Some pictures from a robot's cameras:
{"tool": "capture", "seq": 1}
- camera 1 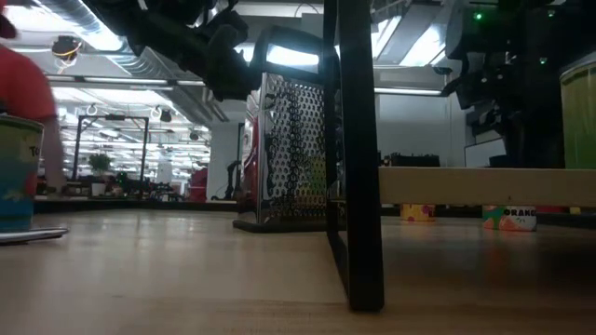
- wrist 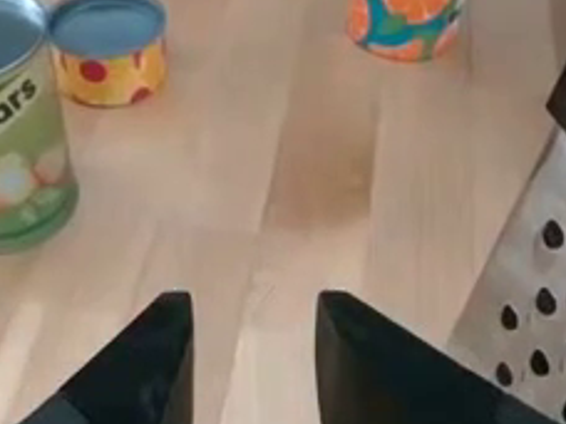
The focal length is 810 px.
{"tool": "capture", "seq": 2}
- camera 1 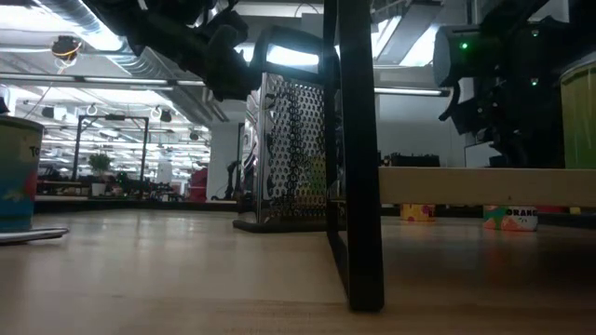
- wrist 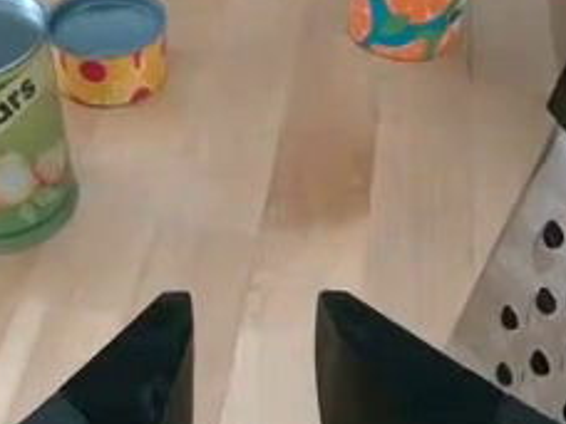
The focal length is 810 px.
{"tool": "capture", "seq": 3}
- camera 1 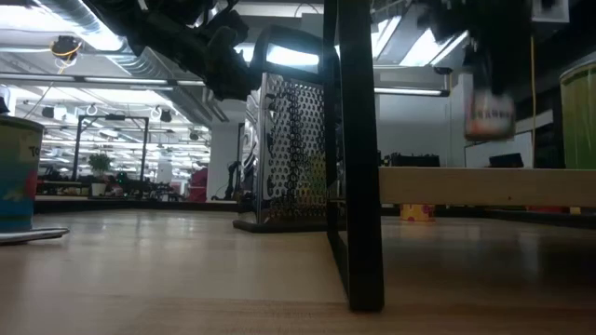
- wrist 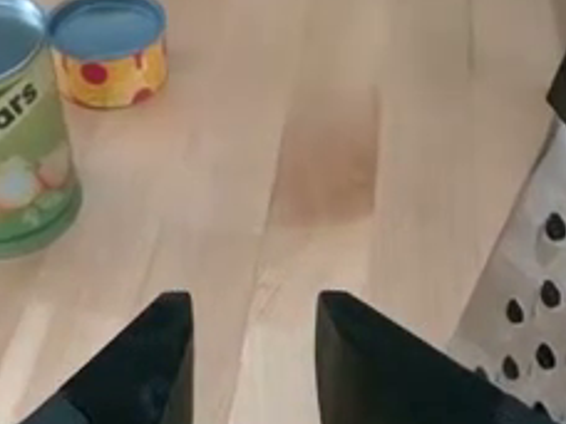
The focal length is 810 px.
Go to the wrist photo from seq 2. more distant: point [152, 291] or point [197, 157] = point [197, 157]
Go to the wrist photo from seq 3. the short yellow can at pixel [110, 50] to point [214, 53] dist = 7.0 cm
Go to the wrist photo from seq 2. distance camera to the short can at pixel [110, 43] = 39.9 cm
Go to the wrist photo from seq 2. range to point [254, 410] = 30.6 cm
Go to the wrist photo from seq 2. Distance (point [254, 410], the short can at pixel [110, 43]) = 20.0 cm
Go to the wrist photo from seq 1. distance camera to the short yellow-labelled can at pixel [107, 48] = 39.7 cm
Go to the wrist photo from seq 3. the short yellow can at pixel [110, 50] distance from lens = 39.7 cm
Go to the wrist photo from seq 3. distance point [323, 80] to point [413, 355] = 35.8 cm
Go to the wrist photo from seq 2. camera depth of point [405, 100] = 43.1 cm
